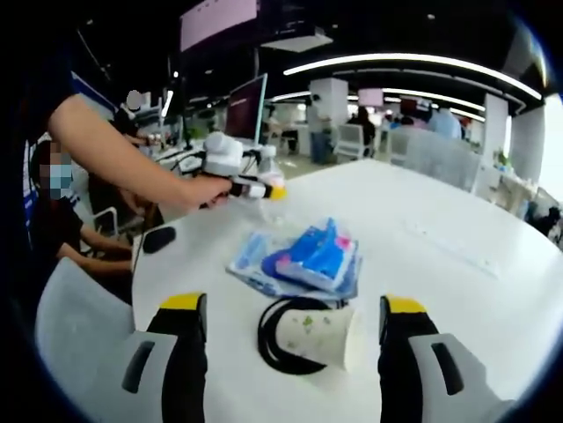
**How far is the spot at <227, 260> from where the picture was taken? [m]**
0.33

**So how far is the spot at <145, 115> from the spot at <332, 126>? [m]**
4.05

**How much further away from here is the spot at <258, 122> than the spot at <160, 257>? [m]**
0.18

**What is the depth value of the spot at <145, 115>? [m]**
2.75

**How far does the spot at <294, 144> lie from the point of view of this shot? [m]**
4.28

**Give me the range from the camera to the spot at <332, 95>. [m]**
4.56

